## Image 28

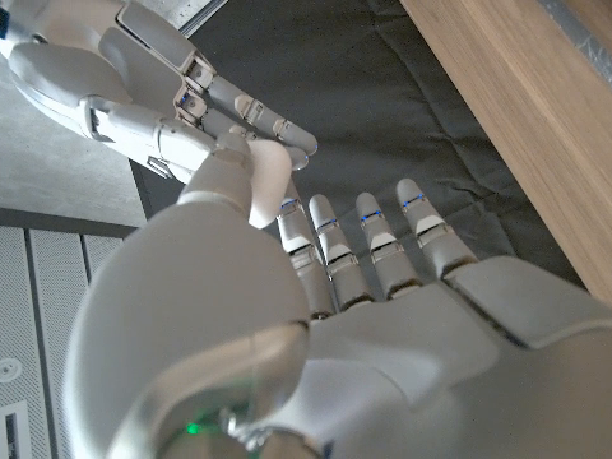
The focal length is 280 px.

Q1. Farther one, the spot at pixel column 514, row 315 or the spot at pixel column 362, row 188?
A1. the spot at pixel column 362, row 188

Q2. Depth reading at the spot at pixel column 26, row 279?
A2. 118.0 centimetres

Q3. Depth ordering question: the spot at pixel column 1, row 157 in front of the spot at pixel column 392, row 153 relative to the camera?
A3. no

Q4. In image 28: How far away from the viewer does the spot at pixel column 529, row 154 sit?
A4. 35.6 centimetres

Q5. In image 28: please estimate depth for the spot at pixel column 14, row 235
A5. 122.0 centimetres

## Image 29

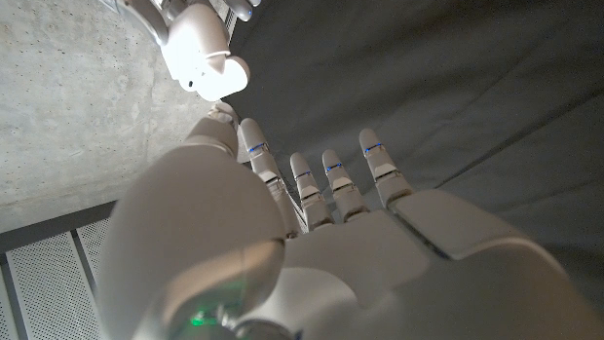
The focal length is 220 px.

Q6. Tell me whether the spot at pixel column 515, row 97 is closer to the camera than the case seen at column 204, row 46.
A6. no

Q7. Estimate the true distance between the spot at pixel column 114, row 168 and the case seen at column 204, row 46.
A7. 113.1 centimetres

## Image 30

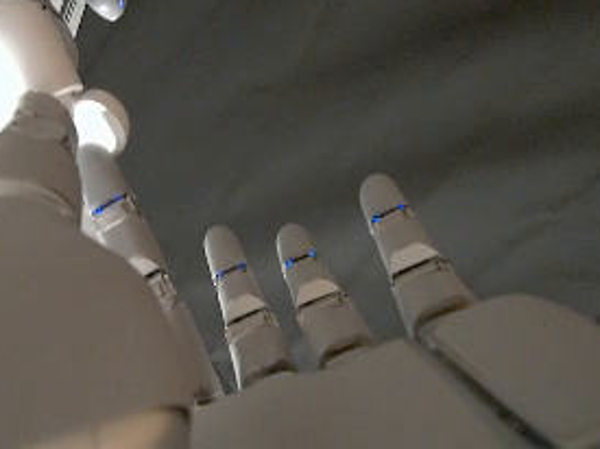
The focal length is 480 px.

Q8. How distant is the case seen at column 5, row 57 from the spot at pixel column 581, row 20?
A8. 43.1 centimetres

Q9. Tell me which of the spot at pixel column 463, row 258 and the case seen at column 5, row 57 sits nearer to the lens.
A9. the case seen at column 5, row 57

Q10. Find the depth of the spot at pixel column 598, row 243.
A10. 45.1 centimetres

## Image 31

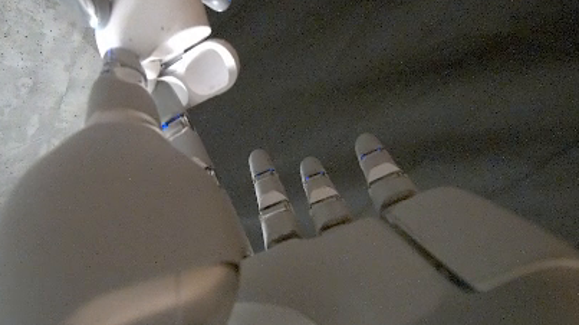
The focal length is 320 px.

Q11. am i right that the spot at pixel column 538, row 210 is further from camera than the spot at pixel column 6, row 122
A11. no

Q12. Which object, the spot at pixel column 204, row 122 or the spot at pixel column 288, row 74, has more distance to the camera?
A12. the spot at pixel column 204, row 122

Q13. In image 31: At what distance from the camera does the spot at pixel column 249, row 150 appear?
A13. 67.5 centimetres

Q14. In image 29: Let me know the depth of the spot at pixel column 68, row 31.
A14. 55.4 centimetres

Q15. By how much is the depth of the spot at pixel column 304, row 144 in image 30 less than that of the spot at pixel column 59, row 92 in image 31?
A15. 18.8 centimetres

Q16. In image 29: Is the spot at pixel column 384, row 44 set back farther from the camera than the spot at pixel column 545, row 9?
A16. yes

